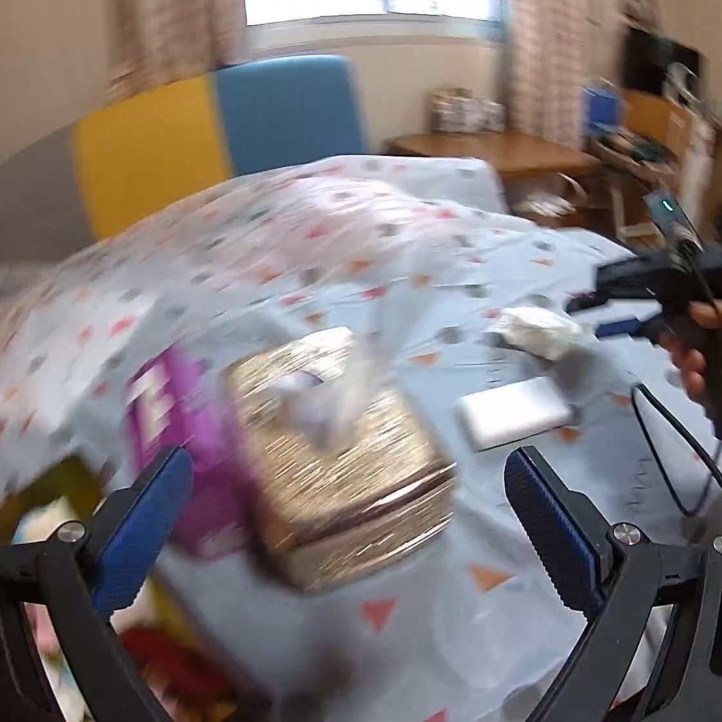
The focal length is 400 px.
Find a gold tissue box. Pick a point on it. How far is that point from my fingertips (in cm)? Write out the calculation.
Where the fingertips would meet: at (346, 436), depth ≈ 13.1 cm
Gold tissue box: at (334, 515), depth ≈ 20.0 cm
Ahead = object depth − fingertip depth = 20.0 − 13.1 = 6.9 cm
Right of the fingertips ≈ -0.6 cm
Down from the fingertips ≈ 6.5 cm
Straight-line distance = √(ahead² + right² + down²) = √(6.9² + (-0.6)² + 6.5²) = 9.5 cm
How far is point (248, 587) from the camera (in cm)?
25.1
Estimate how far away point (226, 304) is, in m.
0.588
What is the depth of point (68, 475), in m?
0.290
